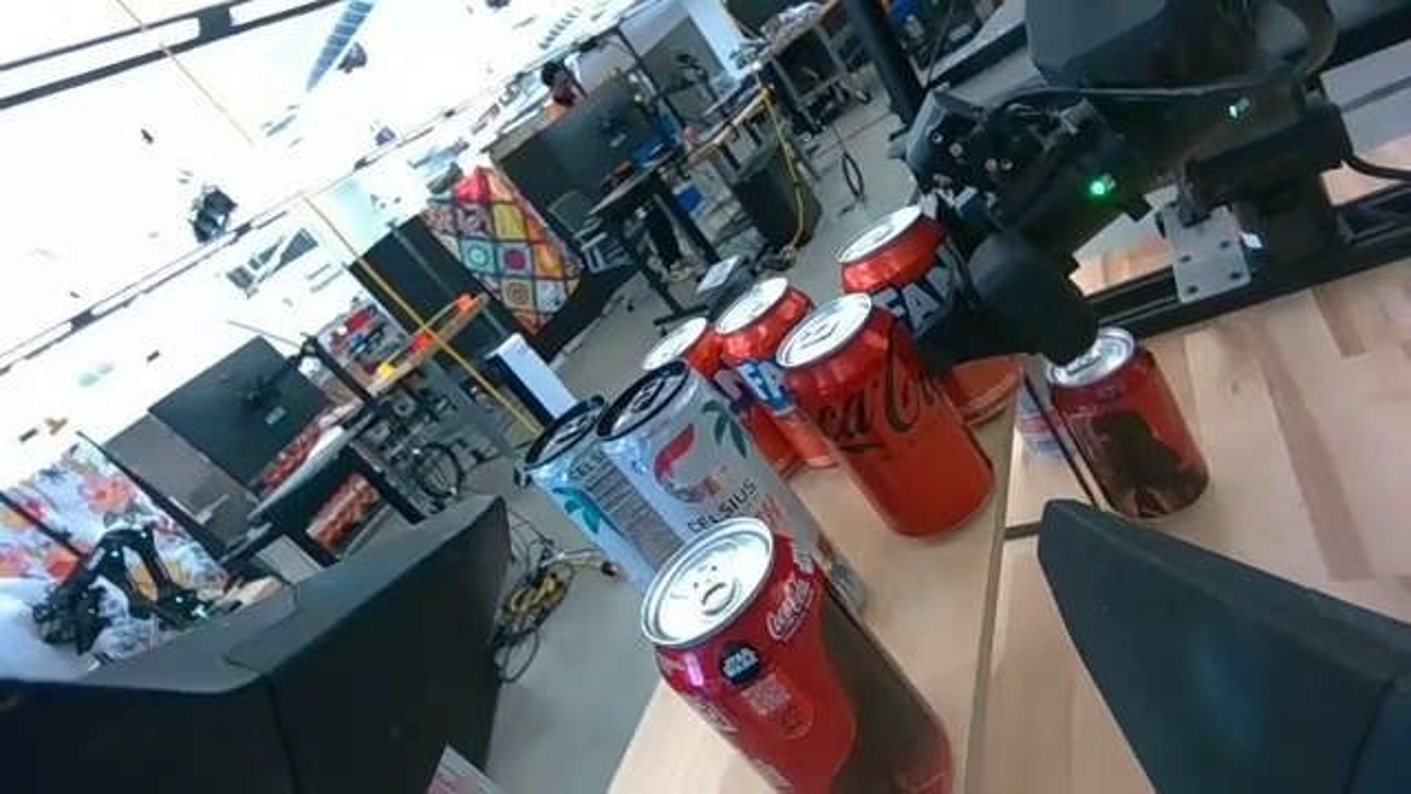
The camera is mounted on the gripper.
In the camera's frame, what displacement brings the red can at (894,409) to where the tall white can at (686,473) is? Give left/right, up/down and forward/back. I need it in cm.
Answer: Left by 9.6 cm, down by 2.8 cm, back by 2.4 cm
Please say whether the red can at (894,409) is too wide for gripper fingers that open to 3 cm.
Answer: Yes
